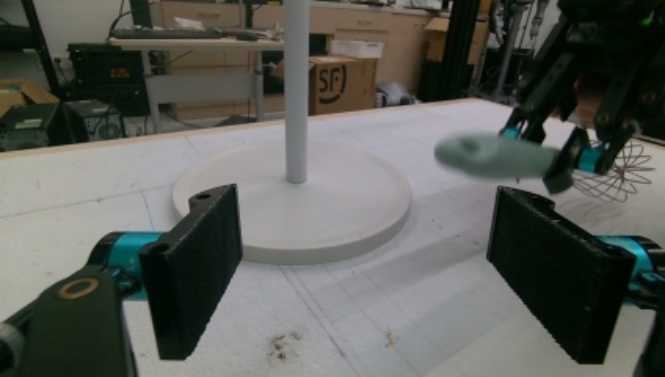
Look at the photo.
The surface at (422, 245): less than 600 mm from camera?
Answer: yes
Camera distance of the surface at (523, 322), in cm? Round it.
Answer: around 19 cm
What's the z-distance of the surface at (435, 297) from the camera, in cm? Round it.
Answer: around 21 cm
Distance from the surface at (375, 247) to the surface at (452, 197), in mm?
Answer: around 121 mm
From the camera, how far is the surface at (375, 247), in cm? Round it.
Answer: around 25 cm
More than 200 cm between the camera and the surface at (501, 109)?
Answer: no
